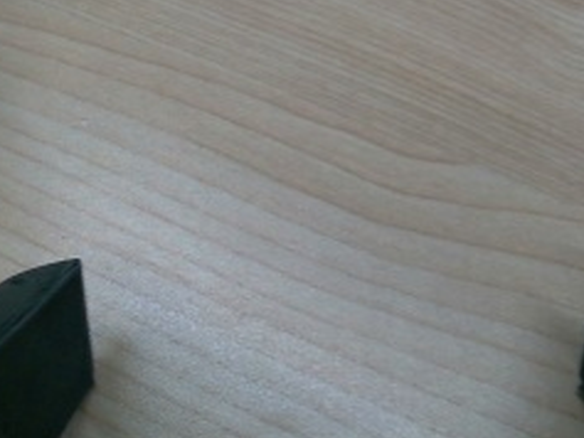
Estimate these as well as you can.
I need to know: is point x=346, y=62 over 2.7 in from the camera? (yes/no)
yes
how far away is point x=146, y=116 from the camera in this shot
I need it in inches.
5.1
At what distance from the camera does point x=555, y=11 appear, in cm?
14.4
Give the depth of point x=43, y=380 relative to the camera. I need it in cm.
7.0
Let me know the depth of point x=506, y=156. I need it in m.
0.123
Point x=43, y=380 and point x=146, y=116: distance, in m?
0.075
